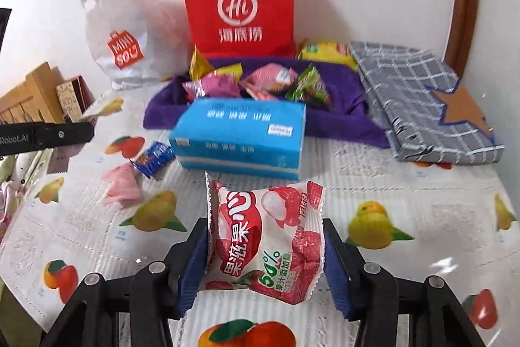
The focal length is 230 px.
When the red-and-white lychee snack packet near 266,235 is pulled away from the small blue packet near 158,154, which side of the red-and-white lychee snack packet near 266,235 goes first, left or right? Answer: Right
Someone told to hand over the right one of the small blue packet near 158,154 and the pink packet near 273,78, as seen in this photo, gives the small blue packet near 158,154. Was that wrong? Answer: Yes
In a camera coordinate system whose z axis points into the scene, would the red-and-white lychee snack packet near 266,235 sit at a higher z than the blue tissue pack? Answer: No
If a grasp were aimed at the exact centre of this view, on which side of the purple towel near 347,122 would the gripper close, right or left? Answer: Left
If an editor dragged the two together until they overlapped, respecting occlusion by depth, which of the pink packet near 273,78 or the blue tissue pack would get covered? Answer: The pink packet
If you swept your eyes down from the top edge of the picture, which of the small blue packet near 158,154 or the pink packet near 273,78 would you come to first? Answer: The pink packet
